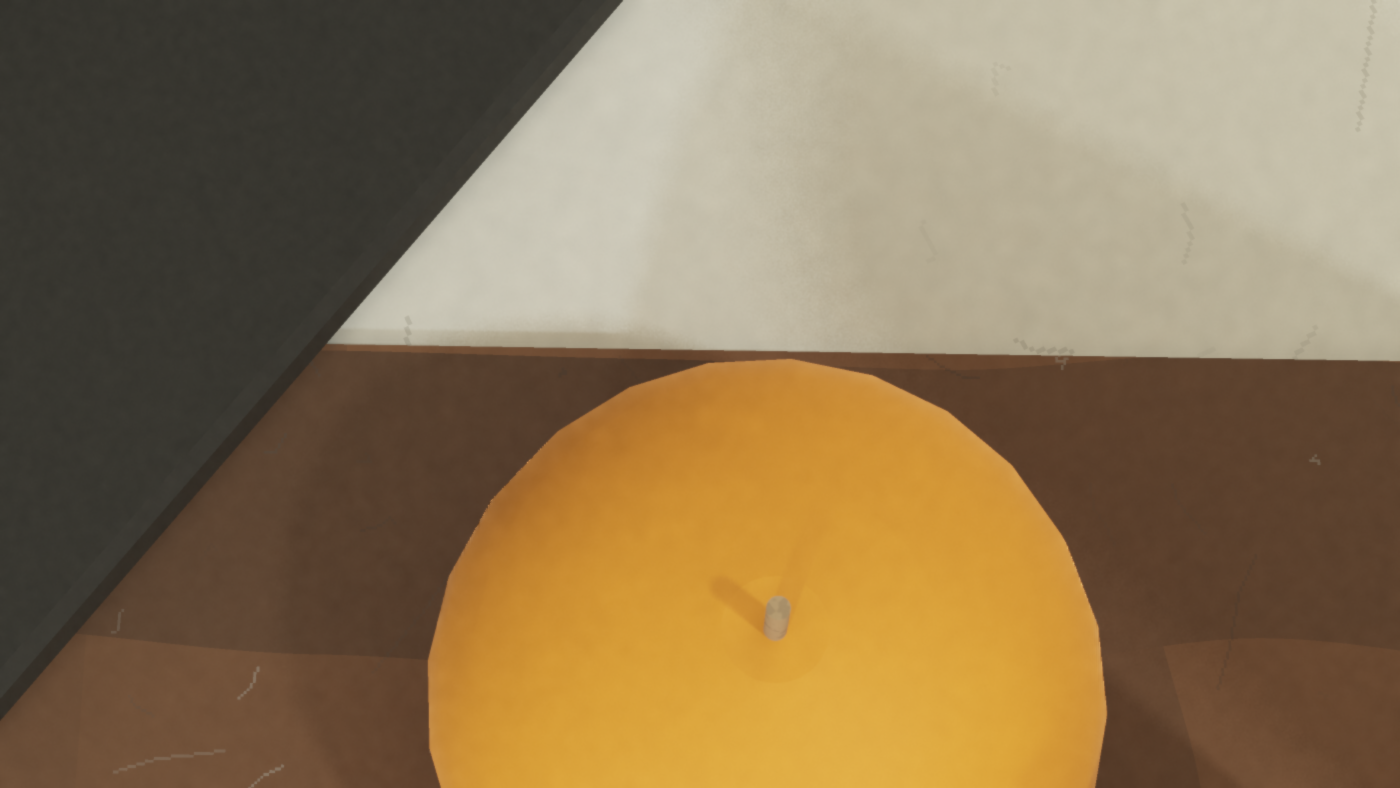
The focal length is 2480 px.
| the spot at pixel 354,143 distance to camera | 34.7 cm |
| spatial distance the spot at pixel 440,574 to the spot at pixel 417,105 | 6.6 cm |
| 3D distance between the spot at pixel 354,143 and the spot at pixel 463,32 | 2.3 cm |
